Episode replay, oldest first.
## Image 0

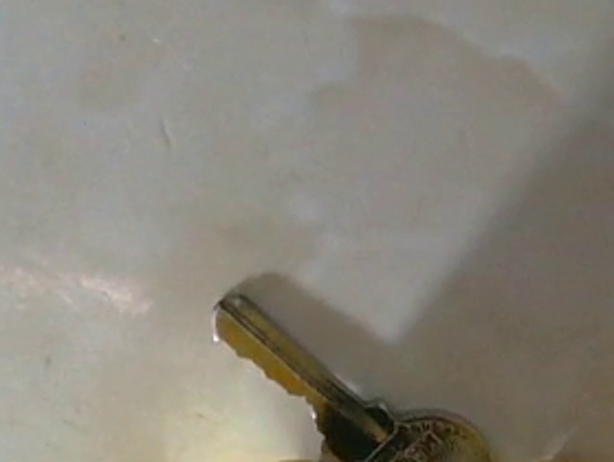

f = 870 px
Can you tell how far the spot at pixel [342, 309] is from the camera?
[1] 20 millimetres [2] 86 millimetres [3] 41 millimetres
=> 2
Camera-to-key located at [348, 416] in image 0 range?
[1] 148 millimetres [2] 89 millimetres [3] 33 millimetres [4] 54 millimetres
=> 2
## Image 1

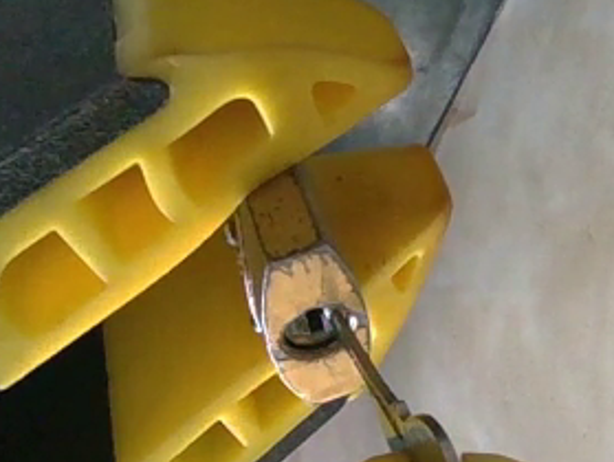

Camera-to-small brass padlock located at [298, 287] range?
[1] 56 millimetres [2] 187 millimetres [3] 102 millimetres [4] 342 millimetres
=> 3
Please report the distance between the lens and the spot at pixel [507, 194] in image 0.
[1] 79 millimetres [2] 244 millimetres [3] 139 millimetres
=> 1
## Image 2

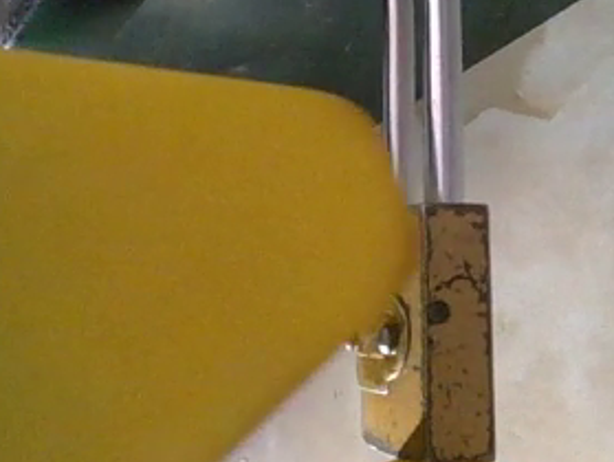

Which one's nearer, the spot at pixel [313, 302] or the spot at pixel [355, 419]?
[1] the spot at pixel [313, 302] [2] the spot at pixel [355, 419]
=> 1
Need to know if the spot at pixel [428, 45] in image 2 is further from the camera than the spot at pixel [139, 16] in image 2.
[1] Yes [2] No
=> 2
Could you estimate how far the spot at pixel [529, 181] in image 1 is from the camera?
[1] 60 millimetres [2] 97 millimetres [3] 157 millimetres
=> 3
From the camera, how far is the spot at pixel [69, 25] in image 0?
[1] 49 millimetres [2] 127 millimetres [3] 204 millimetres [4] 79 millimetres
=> 4
